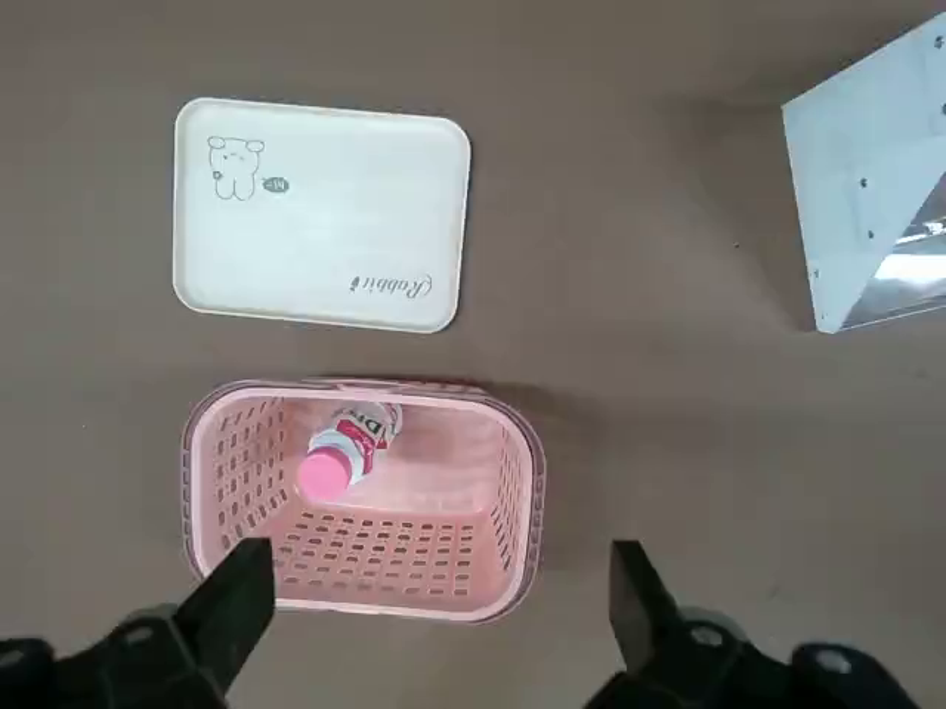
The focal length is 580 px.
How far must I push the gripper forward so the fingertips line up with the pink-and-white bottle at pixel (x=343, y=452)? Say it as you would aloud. twenty-nine centimetres
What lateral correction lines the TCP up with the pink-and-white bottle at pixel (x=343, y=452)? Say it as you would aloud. left ten centimetres
